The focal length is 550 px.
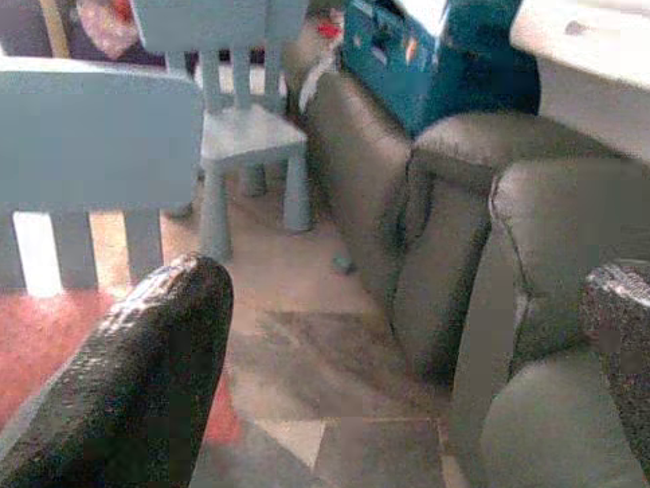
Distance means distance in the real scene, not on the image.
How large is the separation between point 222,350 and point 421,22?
3.325 ft

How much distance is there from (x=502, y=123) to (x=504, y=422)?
0.46 meters

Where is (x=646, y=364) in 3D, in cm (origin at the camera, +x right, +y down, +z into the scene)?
(4.8, 1.8, 7.8)

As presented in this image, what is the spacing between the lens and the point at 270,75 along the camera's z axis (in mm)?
1628

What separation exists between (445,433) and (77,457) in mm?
1069

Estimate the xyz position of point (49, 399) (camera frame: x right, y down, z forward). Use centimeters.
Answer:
(-3.0, 1.7, 6.3)

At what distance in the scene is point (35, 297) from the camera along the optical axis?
2.425 ft

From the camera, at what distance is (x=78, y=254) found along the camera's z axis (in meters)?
0.77

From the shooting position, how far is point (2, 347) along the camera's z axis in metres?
0.66

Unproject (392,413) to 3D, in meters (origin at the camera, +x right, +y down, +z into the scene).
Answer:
(0.136, 0.334, 1.073)

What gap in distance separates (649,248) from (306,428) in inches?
26.64

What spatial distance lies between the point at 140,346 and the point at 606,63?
81.2 centimetres

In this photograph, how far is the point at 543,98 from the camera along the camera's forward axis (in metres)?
0.93

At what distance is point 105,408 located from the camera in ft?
0.21

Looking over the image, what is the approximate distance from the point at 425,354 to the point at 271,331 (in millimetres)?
375

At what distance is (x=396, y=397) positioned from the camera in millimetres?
1106

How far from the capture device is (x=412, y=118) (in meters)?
1.03

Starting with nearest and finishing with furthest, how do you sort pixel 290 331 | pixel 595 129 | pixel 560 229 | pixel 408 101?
pixel 560 229
pixel 595 129
pixel 408 101
pixel 290 331

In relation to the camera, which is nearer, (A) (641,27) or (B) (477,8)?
(A) (641,27)

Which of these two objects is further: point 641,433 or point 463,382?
point 463,382

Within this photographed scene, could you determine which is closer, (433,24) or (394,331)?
(433,24)

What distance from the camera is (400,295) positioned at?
1101 mm

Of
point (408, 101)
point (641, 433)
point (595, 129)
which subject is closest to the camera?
point (641, 433)
